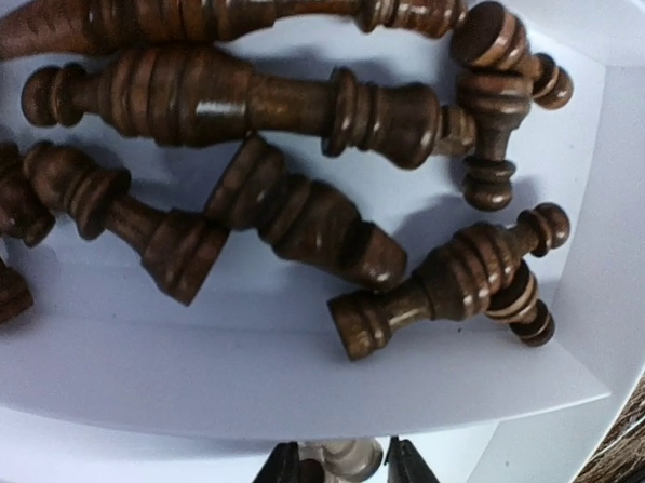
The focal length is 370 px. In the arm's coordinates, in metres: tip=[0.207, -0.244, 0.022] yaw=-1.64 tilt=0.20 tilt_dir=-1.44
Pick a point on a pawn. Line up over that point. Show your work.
Pawn: pixel (492, 38)
Spot straight below the gripper: (344, 457)
Gap right in the image: about 0.026 m
Gap up in the image: about 0.100 m
Image right, in the arm's axes = (cos(yaw), sin(yaw)) = (cos(-1.64), sin(-1.64)) = (-0.069, -0.998)
Image up, in the arm's axes = (-sin(yaw), cos(yaw)) = (0.998, -0.069)
Move = gap right * image right + gap up * image up = 0.026 * (-0.069, -0.998) + 0.100 * (0.998, -0.069) = (0.098, -0.033) m
New position = tip + move = (0.207, -0.244) + (0.098, -0.033) = (0.305, -0.277) m
Length of the move = sqrt(0.098^2 + (-0.033)^2) = 0.103 m
Lined up to begin with (within 0.02 m)? 0.103 >= 0.02, so no
